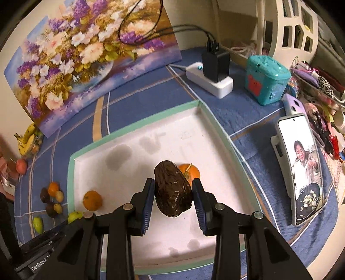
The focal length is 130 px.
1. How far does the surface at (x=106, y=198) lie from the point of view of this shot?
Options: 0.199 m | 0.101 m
0.199 m
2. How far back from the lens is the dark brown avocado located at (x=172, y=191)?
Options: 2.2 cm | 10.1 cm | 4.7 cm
10.1 cm
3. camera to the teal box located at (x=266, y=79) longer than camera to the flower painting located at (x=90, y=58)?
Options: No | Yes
No
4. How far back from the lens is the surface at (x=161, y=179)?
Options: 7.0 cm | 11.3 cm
11.3 cm
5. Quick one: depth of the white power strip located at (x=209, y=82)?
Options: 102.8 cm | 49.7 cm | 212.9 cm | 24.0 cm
24.0 cm
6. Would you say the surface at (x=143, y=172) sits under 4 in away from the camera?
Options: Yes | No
No
